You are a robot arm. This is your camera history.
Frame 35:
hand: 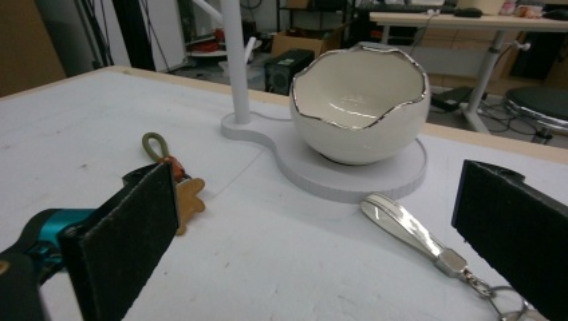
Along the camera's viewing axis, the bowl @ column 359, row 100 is 340 millimeters out.
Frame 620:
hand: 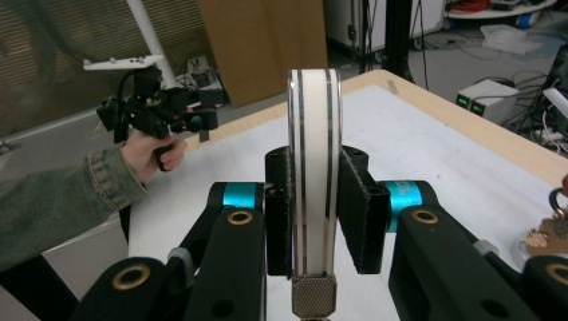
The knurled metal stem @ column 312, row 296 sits 96 millimeters from the camera.
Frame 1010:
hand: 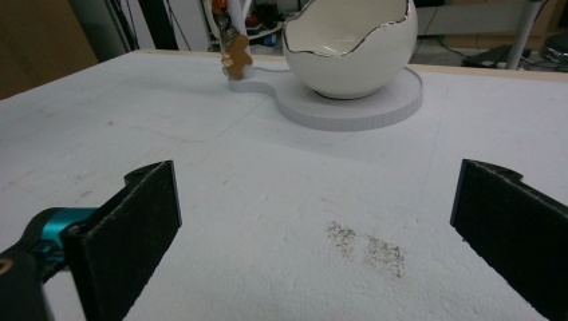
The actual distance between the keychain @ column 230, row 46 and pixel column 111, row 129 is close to 182 millimeters.
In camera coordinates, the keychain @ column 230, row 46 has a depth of 369 millimeters.
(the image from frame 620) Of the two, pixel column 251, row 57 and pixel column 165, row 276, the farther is pixel column 251, row 57.
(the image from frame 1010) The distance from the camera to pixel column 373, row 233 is 188 millimeters.
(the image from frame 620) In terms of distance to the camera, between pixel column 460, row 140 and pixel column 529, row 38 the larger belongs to pixel column 529, row 38.
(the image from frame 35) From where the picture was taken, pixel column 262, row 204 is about 274 millimeters away.
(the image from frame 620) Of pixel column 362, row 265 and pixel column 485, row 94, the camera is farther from pixel column 485, row 94.
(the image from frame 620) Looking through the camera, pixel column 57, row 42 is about 1956 millimeters away.
